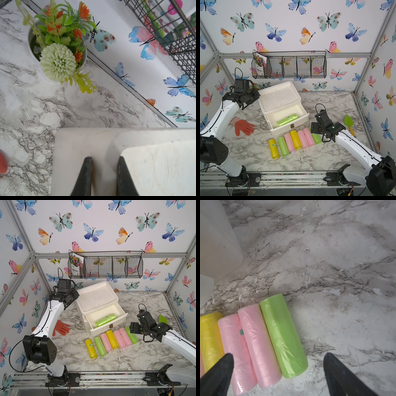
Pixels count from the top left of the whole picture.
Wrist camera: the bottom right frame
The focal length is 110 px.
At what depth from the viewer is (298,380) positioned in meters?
0.221

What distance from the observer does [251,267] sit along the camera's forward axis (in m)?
0.243

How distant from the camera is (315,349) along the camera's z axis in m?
0.227

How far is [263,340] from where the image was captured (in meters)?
0.185

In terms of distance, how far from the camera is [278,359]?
186mm

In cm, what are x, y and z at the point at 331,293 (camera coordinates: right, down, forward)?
(6.4, -0.8, 23.9)

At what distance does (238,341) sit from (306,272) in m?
0.188

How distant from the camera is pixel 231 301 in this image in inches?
9.23

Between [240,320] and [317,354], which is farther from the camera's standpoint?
[317,354]

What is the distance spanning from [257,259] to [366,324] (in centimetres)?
25.5

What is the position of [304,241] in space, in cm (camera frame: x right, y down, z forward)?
(1.1, -11.7, 25.1)

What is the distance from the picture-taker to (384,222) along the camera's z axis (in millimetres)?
255

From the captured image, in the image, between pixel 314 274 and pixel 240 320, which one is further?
pixel 314 274

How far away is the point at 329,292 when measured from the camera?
239mm

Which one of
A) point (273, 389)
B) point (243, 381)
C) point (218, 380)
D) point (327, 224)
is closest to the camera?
point (218, 380)

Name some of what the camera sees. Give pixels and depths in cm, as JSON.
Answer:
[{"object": "pink roll", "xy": [258, 344], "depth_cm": 18.1}]

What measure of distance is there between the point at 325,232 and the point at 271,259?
128 mm

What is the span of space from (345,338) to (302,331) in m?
0.080
